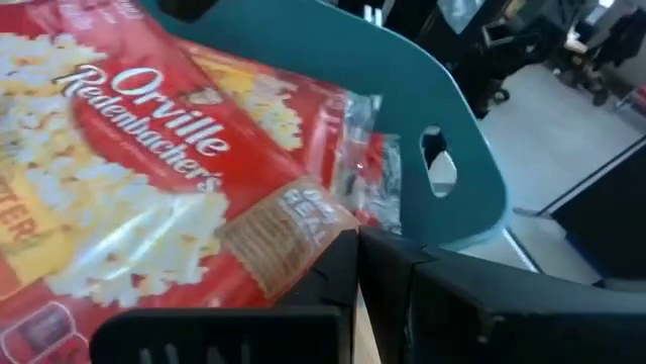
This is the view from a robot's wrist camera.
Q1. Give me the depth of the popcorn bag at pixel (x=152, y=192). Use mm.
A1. 123 millimetres

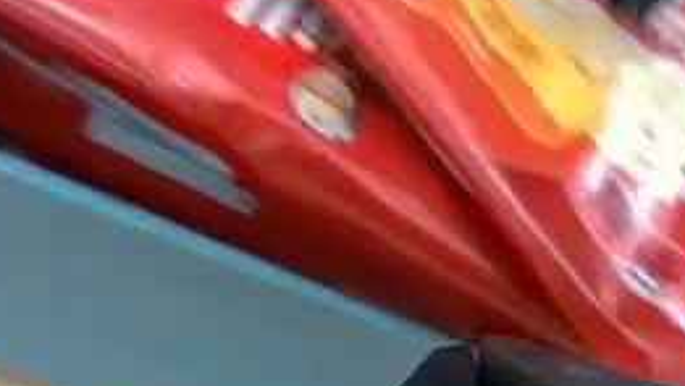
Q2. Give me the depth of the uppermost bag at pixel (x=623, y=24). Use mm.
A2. 162 millimetres

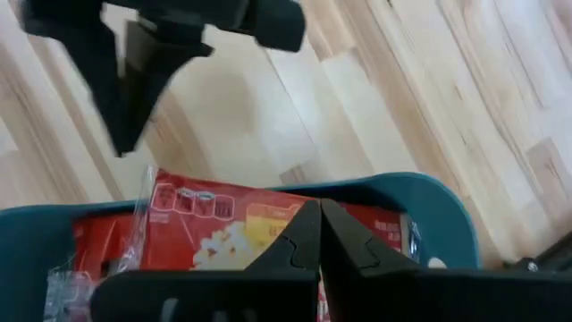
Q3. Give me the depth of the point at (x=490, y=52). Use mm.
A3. 270 millimetres

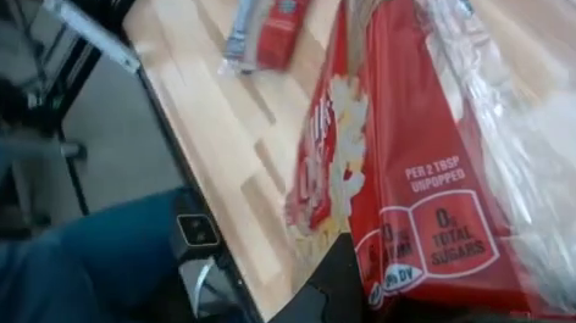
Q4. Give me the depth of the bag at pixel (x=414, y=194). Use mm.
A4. 74 millimetres

